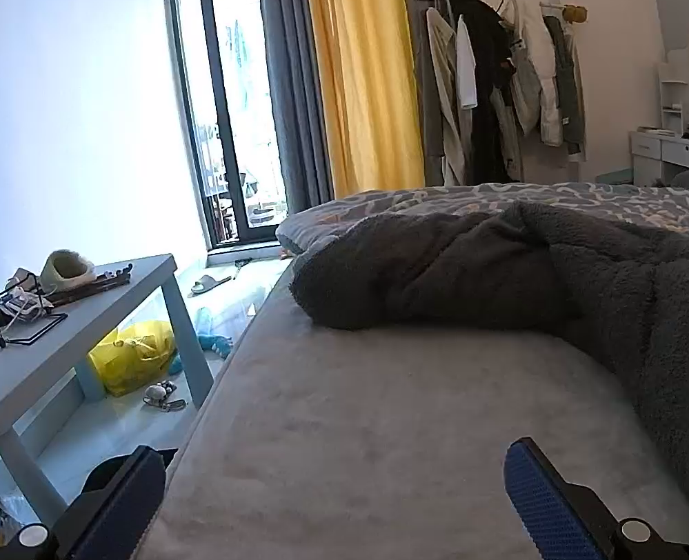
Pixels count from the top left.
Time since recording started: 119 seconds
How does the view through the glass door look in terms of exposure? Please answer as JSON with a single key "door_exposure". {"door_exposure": "overexposed"}
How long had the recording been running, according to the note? It had been running for 119 seconds.
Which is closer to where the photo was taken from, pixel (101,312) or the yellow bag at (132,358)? Pixel (101,312) is in front.
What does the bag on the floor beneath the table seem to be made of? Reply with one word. Plastic
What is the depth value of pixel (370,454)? Estimated at 13.2 in.
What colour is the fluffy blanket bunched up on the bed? Dark grey
